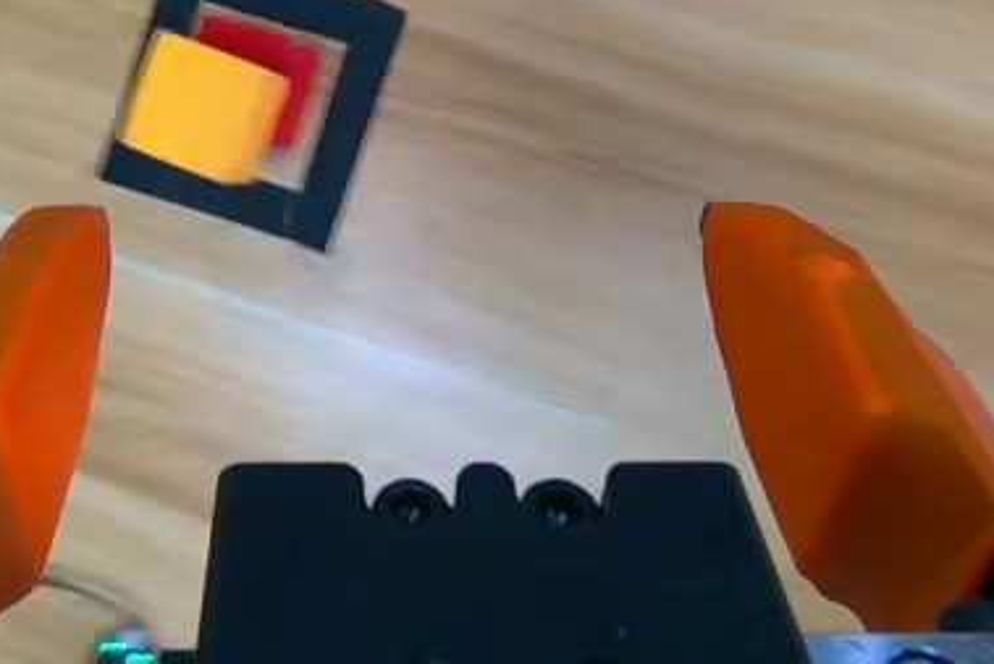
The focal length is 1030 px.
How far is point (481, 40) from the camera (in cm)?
40.3
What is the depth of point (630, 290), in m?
0.397
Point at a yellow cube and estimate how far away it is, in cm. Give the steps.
Location: (205, 108)
Opposite edges: (181, 165), (224, 53)
Apparent size = √((224 - 181)² + (165 - 53)²) = 120 px
Physical size ≈ 4.0 cm
Depth = focal length · physical size / apparent size = 1030 · 4.0 / 120 = 34.3 cm
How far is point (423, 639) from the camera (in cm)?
6.9
